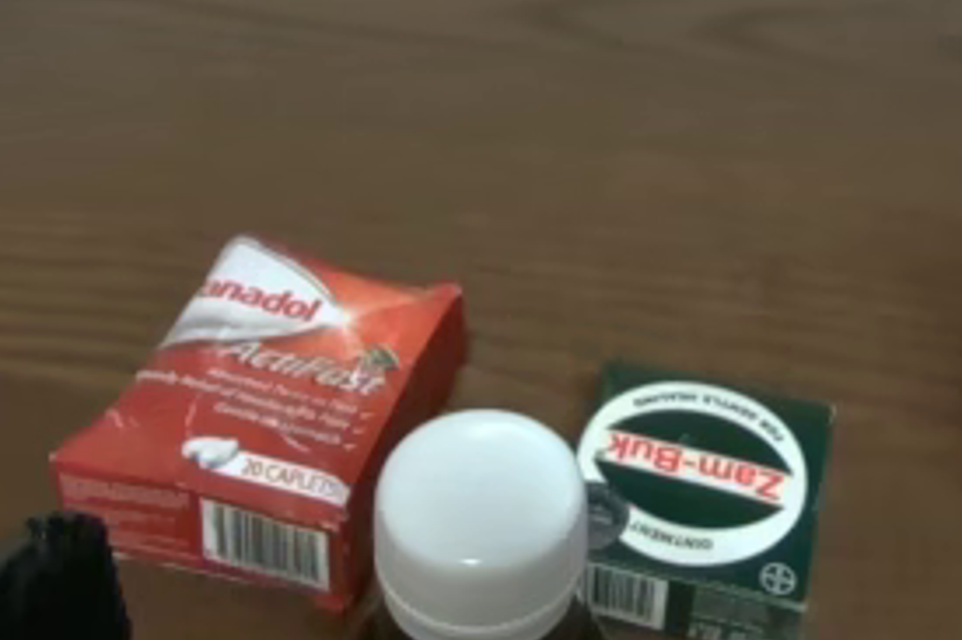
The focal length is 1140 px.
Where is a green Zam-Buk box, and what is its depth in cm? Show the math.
Pixel: (697, 452)
Endpoints: (672, 632), (725, 386)
Size in the image = √((725 - 672)² + (632 - 386)²) = 252 px
Actual size ≈ 6.3 cm
Depth = focal length × actual size / size in the image = 1140 × 6.3 / 252 = 28.5 cm
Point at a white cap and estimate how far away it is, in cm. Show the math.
Pixel: (477, 498)
Endpoints: (376, 533), (585, 533)
Size in the image = 585 - 376 = 209 px
Actual size ≈ 2.9 cm
Depth = focal length × actual size / size in the image = 1140 × 2.9 / 209 = 15.8 cm
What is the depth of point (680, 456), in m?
0.278
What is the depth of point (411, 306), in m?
0.302
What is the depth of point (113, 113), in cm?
43.2
